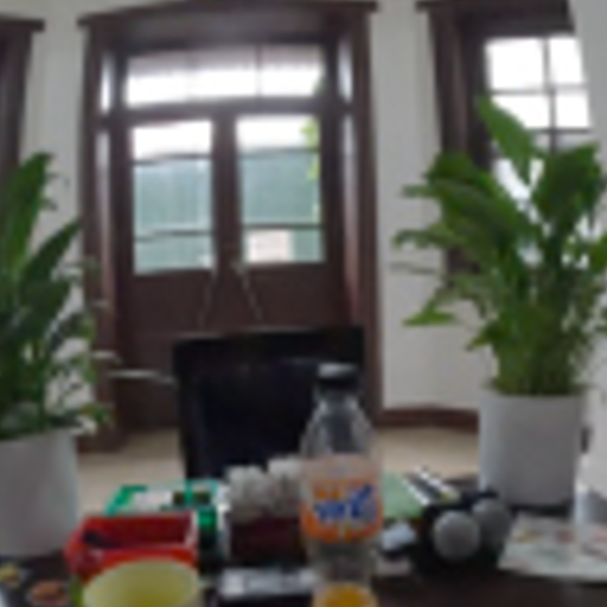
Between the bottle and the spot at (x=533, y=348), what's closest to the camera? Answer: That would be the bottle.
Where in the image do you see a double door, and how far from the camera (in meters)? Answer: (x=233, y=188), 3.6m
